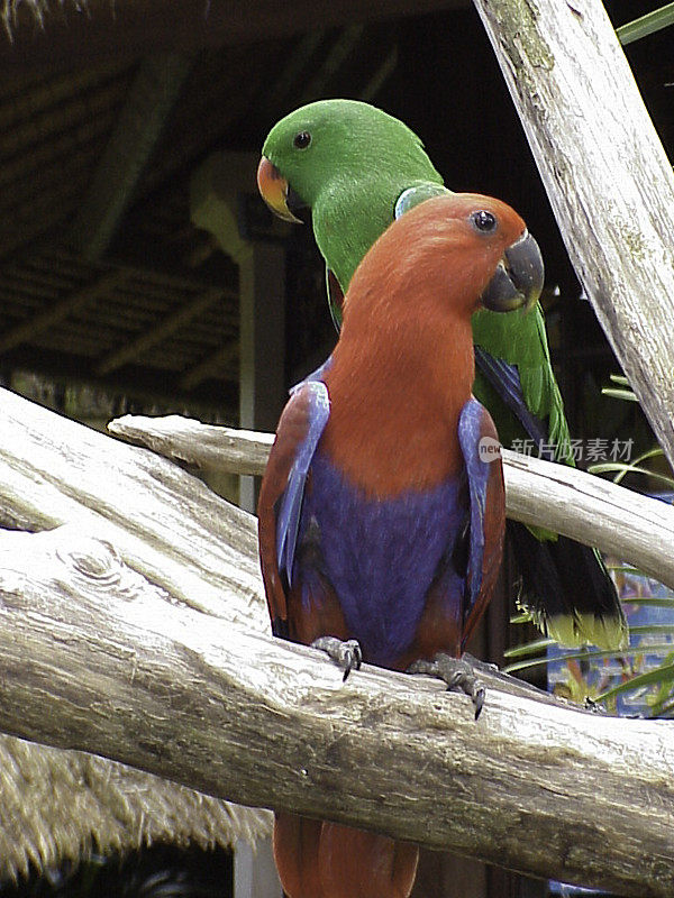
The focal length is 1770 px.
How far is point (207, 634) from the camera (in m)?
0.693
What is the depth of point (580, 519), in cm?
91.5
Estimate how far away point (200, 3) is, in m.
1.132
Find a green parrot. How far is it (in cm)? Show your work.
Location: (509, 346)
Edge pixels: (311, 103), (626, 642)
Size in the image = √((626 - 311)² + (642 - 103)²) = 624 px
Actual size ≈ 34.0 cm
Depth = focal length · actual size / size in the image = 1770 · 34.0 / 624 = 96.4 cm
